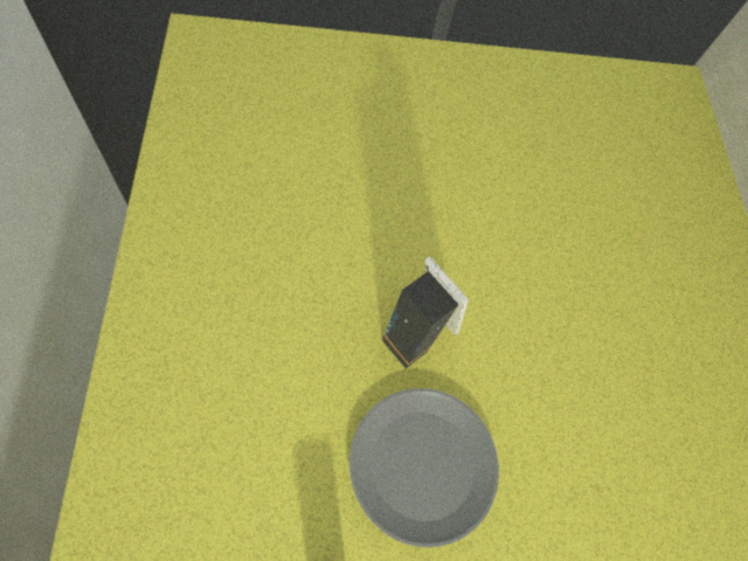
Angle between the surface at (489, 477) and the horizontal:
27°
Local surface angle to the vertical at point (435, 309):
90°
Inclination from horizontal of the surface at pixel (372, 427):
26°
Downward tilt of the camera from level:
64°
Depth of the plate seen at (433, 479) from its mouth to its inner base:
1.1 cm
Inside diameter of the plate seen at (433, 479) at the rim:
16.3 cm
